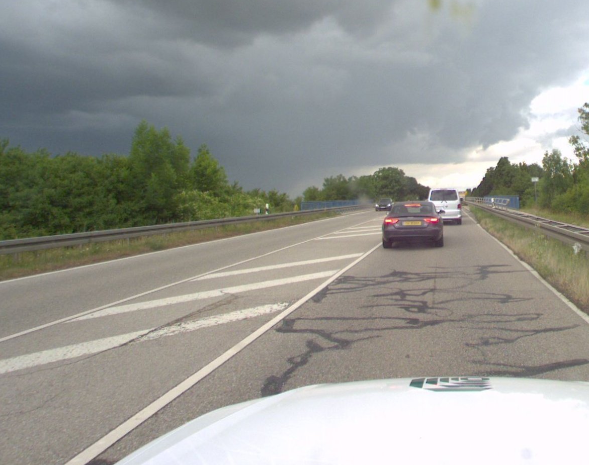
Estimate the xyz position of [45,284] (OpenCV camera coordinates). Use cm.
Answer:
(-447, 92, 1139)

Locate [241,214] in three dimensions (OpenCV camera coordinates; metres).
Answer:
(-2.67, -1.08, 30.64)

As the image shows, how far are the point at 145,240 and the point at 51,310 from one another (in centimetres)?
1034

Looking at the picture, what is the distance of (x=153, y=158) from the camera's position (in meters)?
25.2

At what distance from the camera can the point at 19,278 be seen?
12500 millimetres

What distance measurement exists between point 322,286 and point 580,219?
20.9 meters

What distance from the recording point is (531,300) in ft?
21.2

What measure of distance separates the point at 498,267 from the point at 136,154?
19.4 meters

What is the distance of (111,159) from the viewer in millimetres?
25417

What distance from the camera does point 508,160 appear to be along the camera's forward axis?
7175cm

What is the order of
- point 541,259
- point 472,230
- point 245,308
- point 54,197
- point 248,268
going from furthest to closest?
1. point 54,197
2. point 472,230
3. point 248,268
4. point 541,259
5. point 245,308

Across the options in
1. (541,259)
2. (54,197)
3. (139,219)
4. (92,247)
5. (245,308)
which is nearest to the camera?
(245,308)

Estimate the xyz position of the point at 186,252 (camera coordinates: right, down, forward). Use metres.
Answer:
(-2.98, 0.54, 16.70)

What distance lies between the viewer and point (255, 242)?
760 inches

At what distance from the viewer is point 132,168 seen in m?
25.9

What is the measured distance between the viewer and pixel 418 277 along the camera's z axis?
29.6ft

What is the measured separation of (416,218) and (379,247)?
2117mm

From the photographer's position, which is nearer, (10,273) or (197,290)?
(197,290)

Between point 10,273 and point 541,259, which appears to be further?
point 10,273

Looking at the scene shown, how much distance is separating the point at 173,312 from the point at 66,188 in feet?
54.3

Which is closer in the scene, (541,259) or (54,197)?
(541,259)

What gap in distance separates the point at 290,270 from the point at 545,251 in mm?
5600

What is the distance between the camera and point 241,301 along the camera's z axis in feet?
26.5
